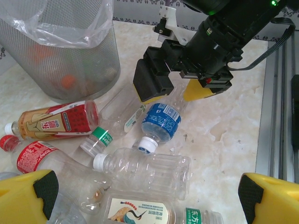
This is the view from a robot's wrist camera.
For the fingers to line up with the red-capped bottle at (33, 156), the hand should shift 0.189 m to the left.
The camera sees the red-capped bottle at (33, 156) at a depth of 0.300 m.
